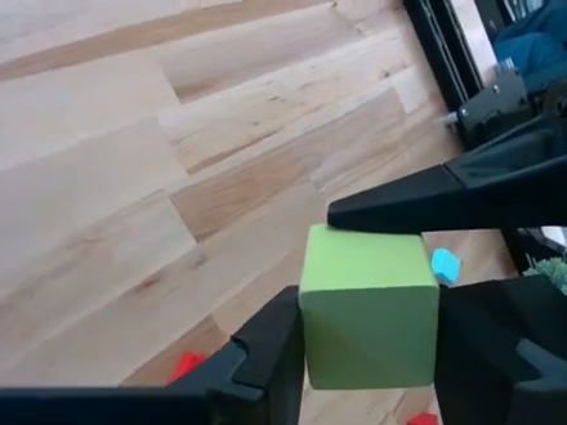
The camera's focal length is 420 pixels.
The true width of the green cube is 3 cm.
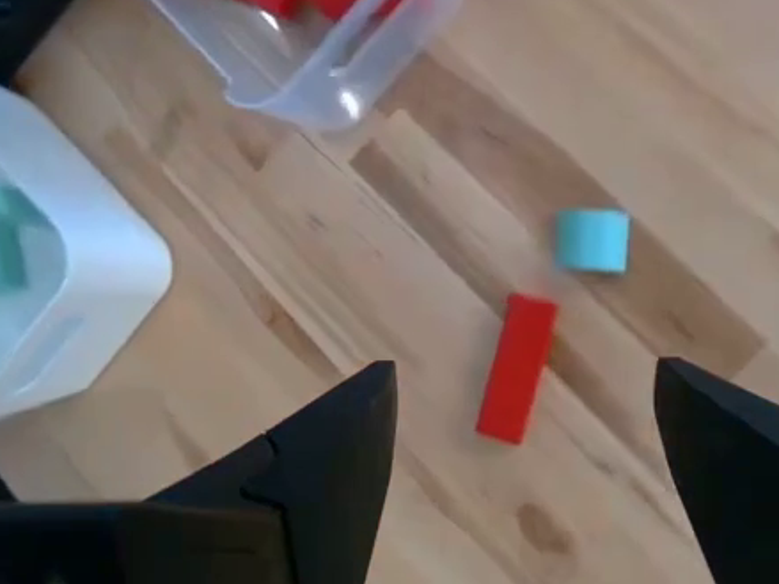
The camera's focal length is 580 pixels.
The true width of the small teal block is 4 cm.
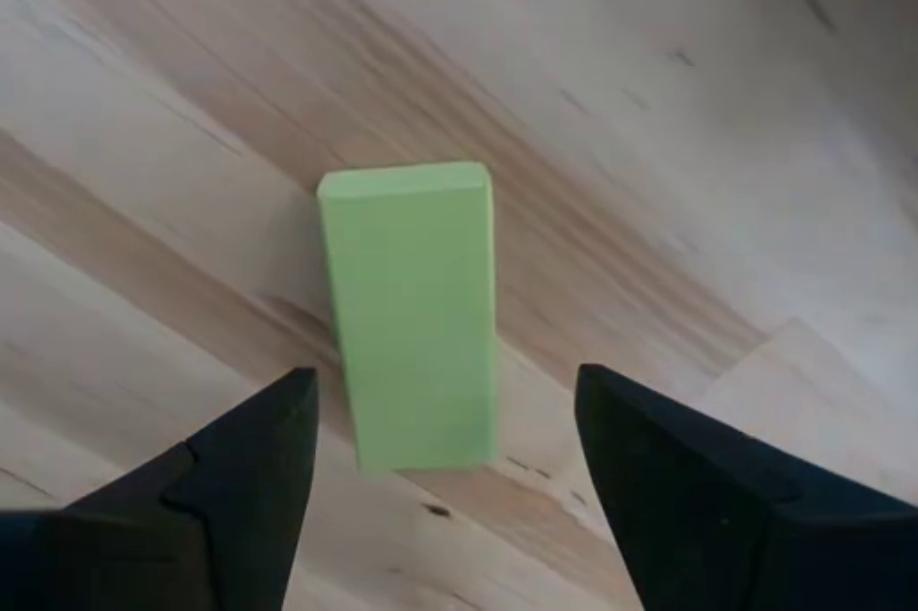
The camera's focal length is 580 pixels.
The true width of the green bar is 3 cm.
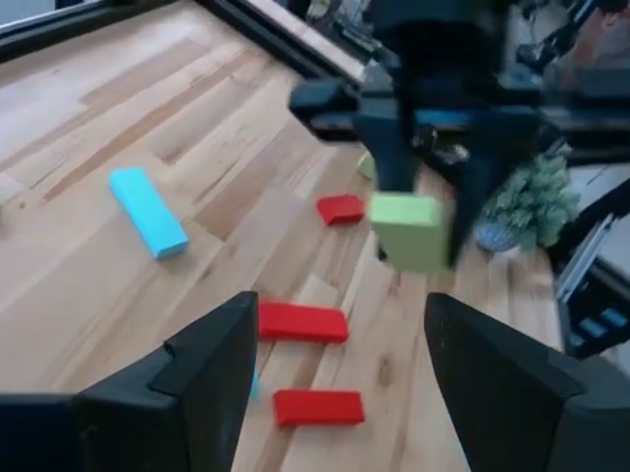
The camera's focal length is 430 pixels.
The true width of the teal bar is 3 cm.
